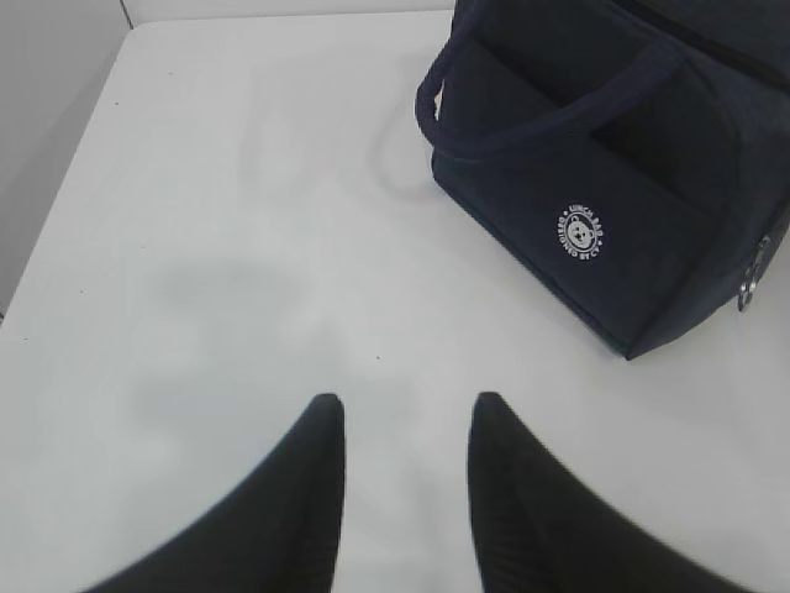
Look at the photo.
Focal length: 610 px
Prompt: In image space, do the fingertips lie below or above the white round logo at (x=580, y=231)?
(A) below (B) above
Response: A

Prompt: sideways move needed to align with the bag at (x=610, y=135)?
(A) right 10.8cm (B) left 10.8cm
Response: A

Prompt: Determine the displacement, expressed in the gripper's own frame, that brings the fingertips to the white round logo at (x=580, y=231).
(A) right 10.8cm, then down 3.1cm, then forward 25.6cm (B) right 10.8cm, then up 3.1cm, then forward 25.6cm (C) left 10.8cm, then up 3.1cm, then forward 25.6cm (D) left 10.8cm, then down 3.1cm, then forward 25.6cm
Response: A

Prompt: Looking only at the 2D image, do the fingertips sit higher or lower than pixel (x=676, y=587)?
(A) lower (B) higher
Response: B

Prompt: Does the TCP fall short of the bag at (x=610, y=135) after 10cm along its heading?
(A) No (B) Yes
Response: B

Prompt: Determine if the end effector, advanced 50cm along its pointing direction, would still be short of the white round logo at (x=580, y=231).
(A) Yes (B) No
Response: B

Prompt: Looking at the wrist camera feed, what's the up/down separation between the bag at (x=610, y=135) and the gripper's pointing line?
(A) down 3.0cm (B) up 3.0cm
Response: B

